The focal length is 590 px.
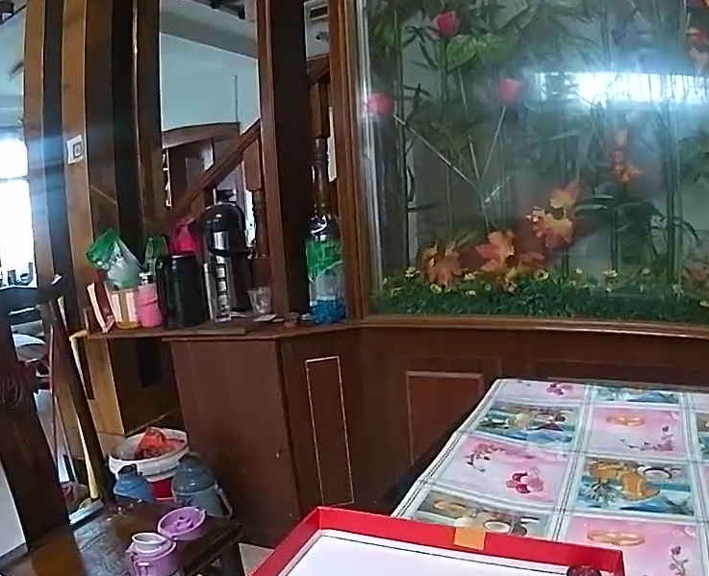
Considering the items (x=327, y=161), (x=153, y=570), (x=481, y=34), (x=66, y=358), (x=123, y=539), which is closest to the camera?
(x=153, y=570)

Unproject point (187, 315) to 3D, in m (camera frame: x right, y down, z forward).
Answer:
(-0.535, 0.073, 1.857)

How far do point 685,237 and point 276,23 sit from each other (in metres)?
1.357

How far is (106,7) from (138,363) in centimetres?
144.2

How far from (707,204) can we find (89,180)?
2007mm

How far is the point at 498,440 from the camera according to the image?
684mm

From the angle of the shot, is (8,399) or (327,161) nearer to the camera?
(8,399)

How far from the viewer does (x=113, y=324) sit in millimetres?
2017

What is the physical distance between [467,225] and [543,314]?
1.078 feet

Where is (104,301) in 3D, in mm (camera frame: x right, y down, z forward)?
(-897, 11, 2015)

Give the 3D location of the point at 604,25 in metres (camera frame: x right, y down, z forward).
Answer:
(0.648, -0.765, 1.429)

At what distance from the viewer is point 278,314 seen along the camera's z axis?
1845 millimetres

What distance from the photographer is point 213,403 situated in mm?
1815

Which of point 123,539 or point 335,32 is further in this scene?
point 335,32

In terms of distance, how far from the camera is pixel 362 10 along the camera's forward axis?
5.549 feet

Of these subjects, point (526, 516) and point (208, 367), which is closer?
point (526, 516)

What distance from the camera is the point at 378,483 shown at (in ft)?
5.898

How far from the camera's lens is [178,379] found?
1.864 meters

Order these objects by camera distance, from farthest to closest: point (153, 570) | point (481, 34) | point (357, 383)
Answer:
1. point (357, 383)
2. point (481, 34)
3. point (153, 570)

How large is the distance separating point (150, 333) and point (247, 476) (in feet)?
1.844

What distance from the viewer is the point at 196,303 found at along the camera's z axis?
1.893 metres

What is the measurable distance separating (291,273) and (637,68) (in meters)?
1.167

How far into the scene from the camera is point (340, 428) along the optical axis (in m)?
1.752
